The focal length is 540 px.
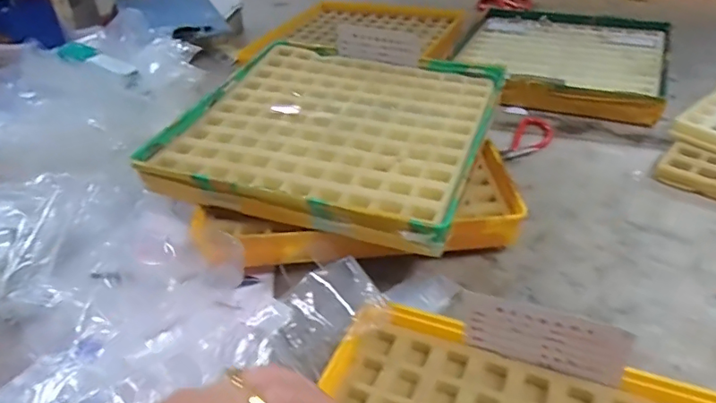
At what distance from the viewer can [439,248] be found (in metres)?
0.387

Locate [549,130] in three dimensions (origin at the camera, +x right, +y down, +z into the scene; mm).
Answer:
(217, -81, 612)

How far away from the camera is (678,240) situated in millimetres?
462

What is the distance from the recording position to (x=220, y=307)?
0.393m

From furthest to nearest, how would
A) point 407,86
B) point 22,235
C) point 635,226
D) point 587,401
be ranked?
point 407,86 > point 635,226 > point 22,235 > point 587,401

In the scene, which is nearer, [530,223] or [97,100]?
[530,223]

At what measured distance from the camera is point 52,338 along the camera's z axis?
1.270ft

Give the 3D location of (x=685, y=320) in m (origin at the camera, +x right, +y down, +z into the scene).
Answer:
(0.239, 0.087, 0.394)

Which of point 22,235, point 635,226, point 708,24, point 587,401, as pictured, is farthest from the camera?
point 708,24

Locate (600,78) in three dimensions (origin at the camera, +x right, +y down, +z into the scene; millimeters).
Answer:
(293, -149, 653)

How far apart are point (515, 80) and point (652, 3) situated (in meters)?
0.484

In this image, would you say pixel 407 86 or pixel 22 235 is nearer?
pixel 22 235

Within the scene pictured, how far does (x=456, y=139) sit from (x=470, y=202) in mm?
59

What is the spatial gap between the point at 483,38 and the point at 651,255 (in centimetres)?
45.6

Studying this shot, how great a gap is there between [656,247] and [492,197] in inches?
5.58

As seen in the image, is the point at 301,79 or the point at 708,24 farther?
the point at 708,24

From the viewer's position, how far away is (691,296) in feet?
1.347

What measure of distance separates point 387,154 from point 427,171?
0.139 ft

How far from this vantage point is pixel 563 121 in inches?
24.93

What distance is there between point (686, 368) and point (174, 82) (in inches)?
24.55

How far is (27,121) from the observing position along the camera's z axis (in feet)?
1.845

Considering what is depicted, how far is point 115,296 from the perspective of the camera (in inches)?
15.92

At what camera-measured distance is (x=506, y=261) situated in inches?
17.84
